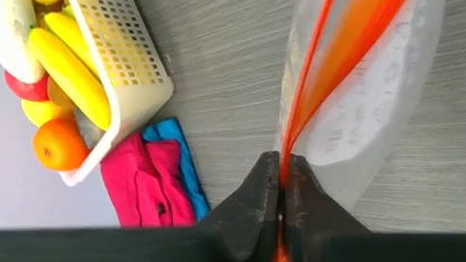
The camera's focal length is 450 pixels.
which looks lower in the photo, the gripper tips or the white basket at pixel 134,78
The gripper tips.
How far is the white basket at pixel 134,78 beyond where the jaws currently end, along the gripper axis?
Approx. 29.5 centimeters.
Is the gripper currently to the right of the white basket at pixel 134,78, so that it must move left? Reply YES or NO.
YES
